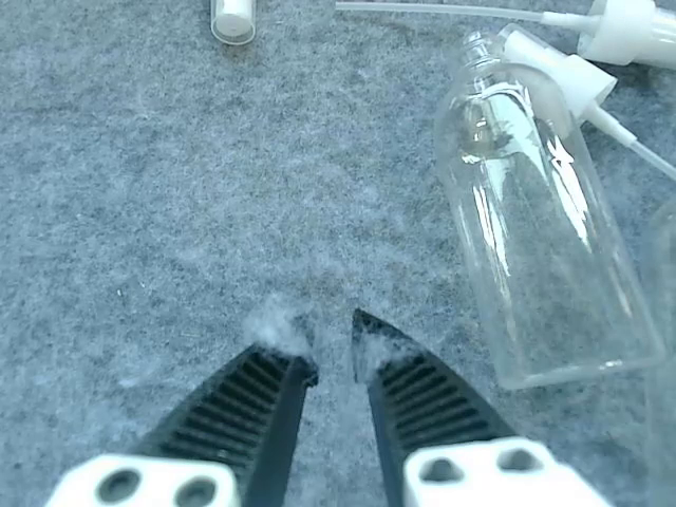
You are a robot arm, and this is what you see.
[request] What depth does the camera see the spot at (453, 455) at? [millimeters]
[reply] 78 mm.
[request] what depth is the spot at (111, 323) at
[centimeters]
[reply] That's 16.6 cm.
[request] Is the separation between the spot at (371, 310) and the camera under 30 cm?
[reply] yes
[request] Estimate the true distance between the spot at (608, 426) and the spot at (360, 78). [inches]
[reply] roughly 5.8 in
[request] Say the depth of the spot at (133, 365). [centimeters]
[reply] Somewhere near 16.1 cm.
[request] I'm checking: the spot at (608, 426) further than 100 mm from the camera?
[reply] yes
